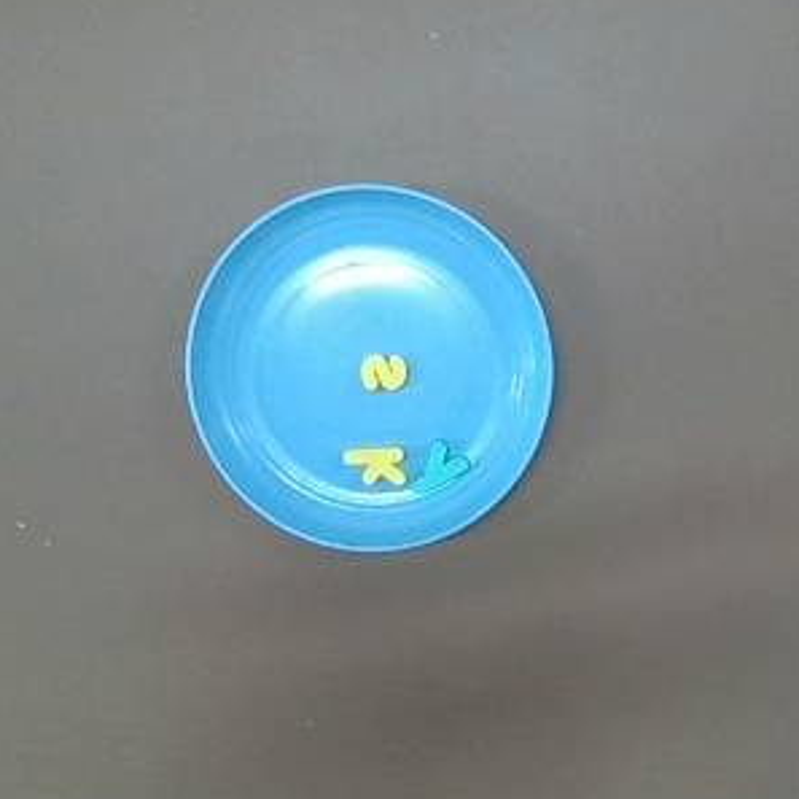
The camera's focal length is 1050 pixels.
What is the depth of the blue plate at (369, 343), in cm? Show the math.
Physical span ≈ 19.7 cm
Edge pixels: (186, 368), (552, 368)
Apparent span = 552 - 186 = 366 px
Distance from the camera = focal length · physical span / apparent span = 1050 · 19.7 / 366 = 56.5 cm
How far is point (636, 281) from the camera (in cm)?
57.6
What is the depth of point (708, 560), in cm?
59.9
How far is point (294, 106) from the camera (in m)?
0.565
